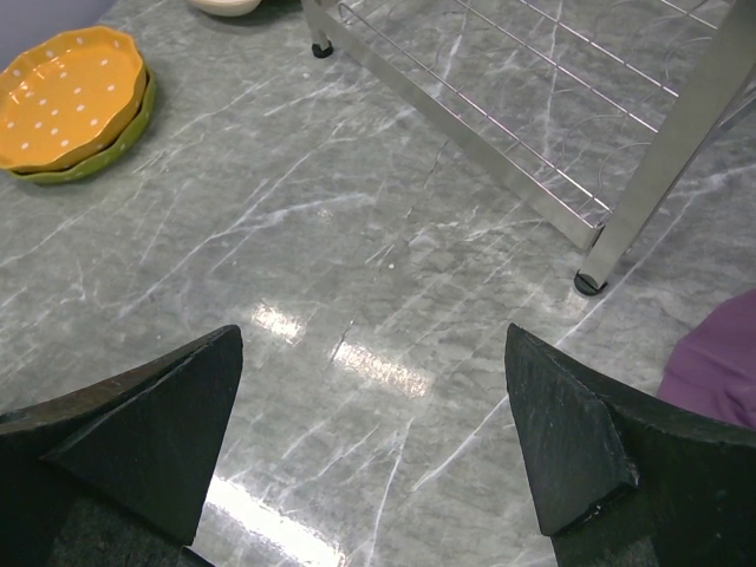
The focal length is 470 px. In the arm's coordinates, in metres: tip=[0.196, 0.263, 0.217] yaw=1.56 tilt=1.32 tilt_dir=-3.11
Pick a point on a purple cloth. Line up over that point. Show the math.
Purple cloth: pixel (710, 372)
Going straight down, the gripper lands at: (428, 429)
Gap right in the picture ~ 0.195 m
Gap up in the picture ~ 0.033 m
Picture right, in the arm's axes = (cos(yaw), sin(yaw)) = (cos(1.56), sin(1.56)) = (0.011, 1.000)
Picture up, in the arm's axes = (-sin(yaw), cos(yaw)) = (-1.000, 0.011)
Move = gap right * picture right + gap up * picture up = 0.195 * (0.011, 1.000) + 0.033 * (-1.000, 0.011) = (-0.031, 0.195) m
New position = tip + move = (0.196, 0.263) + (-0.031, 0.195) = (0.165, 0.458) m
Length of the move = sqrt((-0.031)**2 + 0.195**2) = 0.197 m
Lined up before moving (within 0.02 m)? 0.197 >= 0.02, so no
